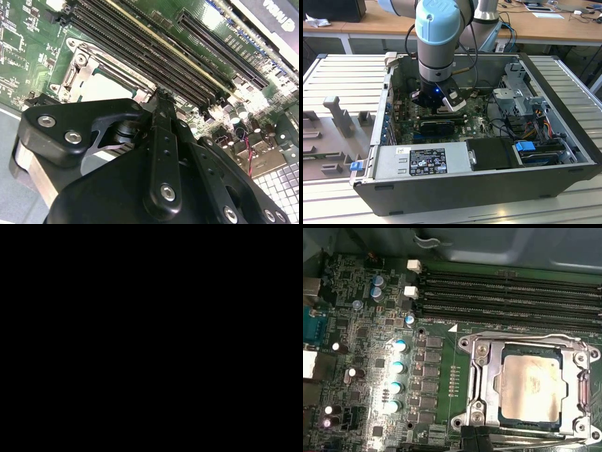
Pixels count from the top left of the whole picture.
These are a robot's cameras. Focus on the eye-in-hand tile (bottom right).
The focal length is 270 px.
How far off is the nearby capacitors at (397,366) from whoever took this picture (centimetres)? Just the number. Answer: 18.1
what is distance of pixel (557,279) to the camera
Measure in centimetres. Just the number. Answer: 19.8
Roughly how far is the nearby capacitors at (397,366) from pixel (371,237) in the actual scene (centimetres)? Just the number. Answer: 9.1
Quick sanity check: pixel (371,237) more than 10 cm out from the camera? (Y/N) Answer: Y
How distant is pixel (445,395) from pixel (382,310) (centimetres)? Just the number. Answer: 7.7
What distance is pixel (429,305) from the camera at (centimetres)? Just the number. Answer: 19.6
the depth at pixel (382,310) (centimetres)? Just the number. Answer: 19.7
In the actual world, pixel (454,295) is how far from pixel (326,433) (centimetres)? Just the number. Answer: 13.0
